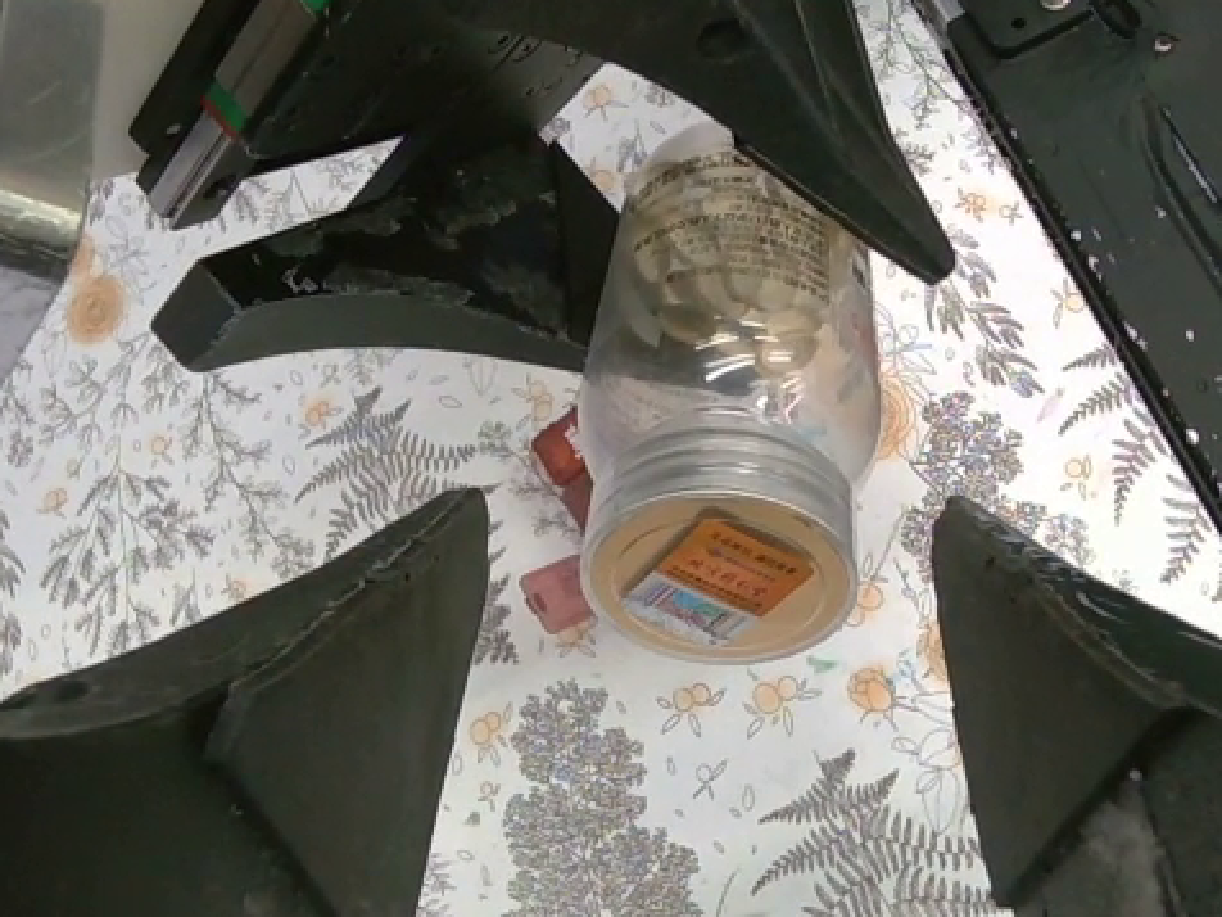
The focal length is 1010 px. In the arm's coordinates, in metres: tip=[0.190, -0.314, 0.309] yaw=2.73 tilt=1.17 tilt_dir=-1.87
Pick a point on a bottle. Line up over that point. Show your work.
Bottle: pixel (727, 401)
Spot straight below the gripper: (704, 521)
Gap right in the picture ≈ 0.005 m
Gap up in the picture ≈ 0.016 m
Picture right, in the arm's axes = (cos(yaw), sin(yaw)) = (cos(2.73), sin(2.73)) = (-0.916, 0.400)
Picture up, in the arm's axes = (-sin(yaw), cos(yaw)) = (-0.400, -0.916)
Move = gap right · picture right + gap up · picture up = 0.005 · (-0.916, 0.400) + 0.016 · (-0.400, -0.916) = (-0.011, -0.013) m
Goal = tip + move = (0.190, -0.314) + (-0.011, -0.013) = (0.179, -0.327) m
Distance to move = √((-0.011)² + (-0.013)²) = 0.017 m
Lined up before the move (within 0.02 m)? 0.017 < 0.02, so yes
